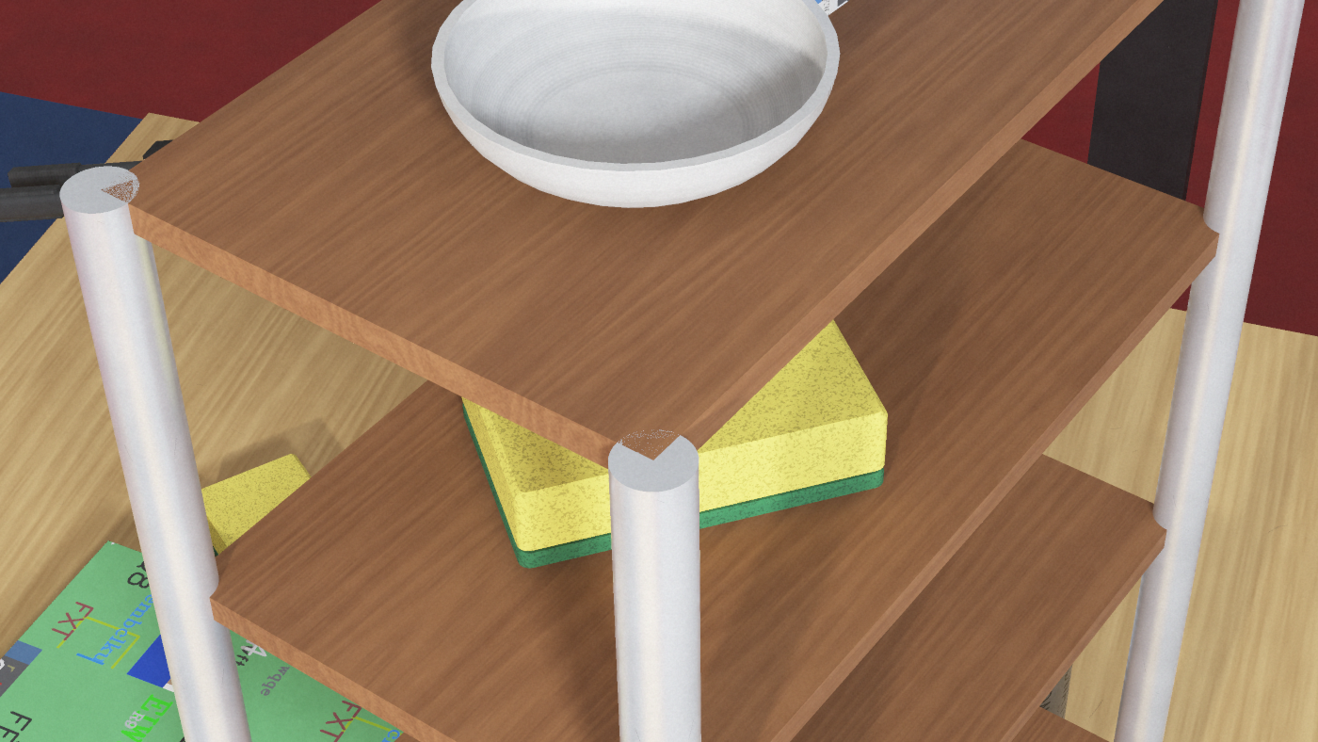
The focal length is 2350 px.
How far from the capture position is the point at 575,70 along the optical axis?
60.3 centimetres

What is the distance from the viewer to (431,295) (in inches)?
21.41

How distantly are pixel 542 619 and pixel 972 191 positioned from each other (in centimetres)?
24.1

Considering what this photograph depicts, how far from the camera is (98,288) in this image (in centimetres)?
58.6

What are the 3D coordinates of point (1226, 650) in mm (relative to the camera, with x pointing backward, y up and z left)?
(-1212, -144, -293)

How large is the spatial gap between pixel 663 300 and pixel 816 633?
0.482ft

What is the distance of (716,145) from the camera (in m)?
0.580

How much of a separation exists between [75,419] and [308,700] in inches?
12.87

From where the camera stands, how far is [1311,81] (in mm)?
3255

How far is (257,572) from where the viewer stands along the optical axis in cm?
67.1

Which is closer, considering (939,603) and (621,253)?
(621,253)

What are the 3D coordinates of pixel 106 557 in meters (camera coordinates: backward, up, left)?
(-1.188, -0.095, 0.280)

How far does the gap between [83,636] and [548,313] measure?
677 mm

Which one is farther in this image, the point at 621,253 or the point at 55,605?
the point at 55,605

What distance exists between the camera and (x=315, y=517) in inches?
27.08

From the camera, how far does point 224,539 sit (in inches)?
48.85

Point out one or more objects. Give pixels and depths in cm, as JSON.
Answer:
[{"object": "bowl", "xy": [634, 91], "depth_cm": 59.8}]

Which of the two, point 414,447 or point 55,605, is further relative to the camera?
point 55,605
